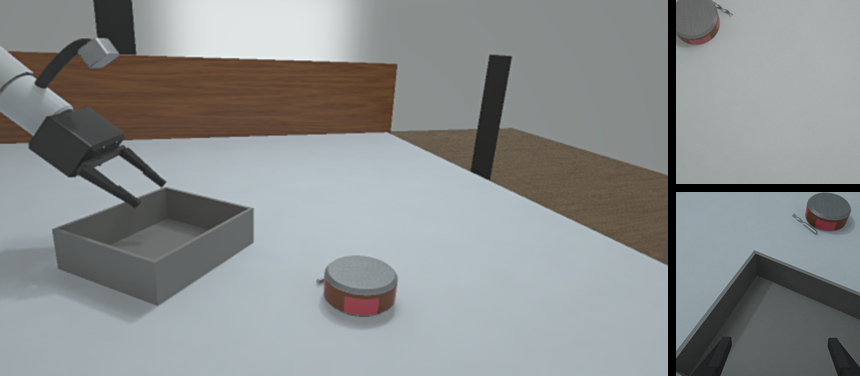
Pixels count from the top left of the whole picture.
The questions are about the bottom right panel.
| the can offset left or right of the fingertips | right 8.6 centimetres |
| the drill bit offset left or right of the fingertips | right 4.8 centimetres |
